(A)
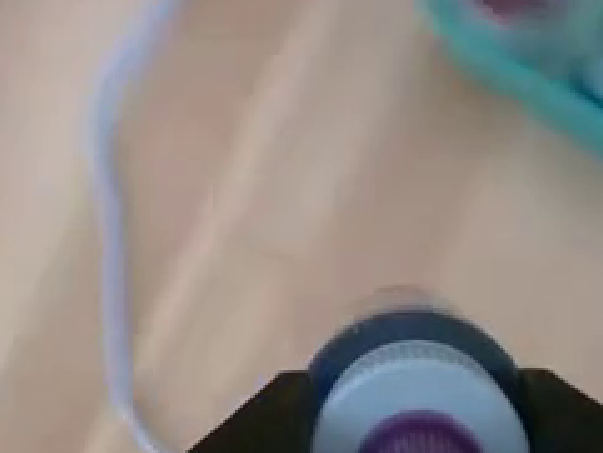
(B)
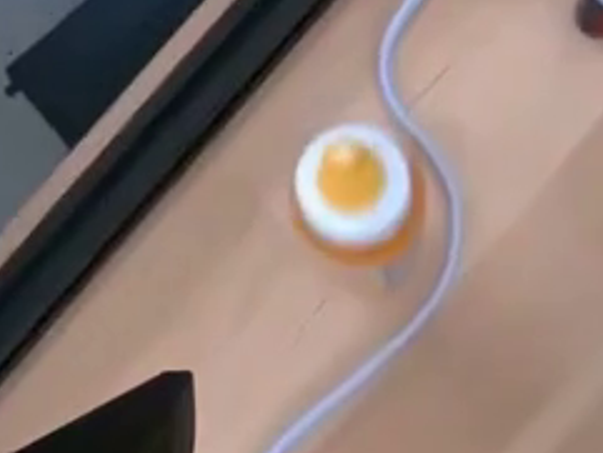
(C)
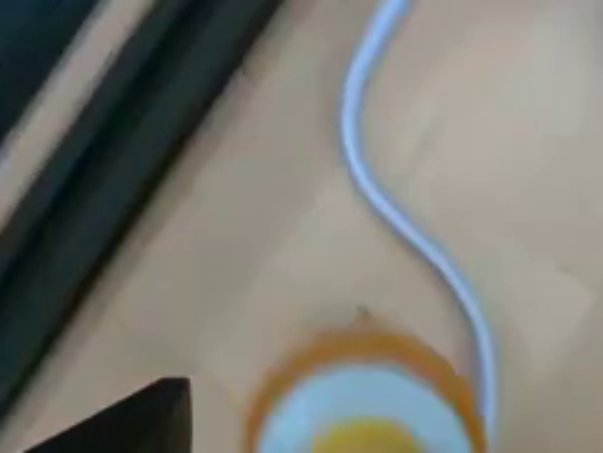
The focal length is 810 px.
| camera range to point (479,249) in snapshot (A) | 31.3cm |
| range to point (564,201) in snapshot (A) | 31.0cm |
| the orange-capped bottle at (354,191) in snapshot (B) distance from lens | 18.0cm |
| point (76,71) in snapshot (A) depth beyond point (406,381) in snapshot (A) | 24.9cm |
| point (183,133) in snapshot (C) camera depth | 18.9cm |
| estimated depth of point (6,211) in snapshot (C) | 18.2cm |
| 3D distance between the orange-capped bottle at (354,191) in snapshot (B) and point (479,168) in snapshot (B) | 11.0cm |
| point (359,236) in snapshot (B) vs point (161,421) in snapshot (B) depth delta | 9.4cm |
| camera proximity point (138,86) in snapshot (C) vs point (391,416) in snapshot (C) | Point (391,416) in snapshot (C) |
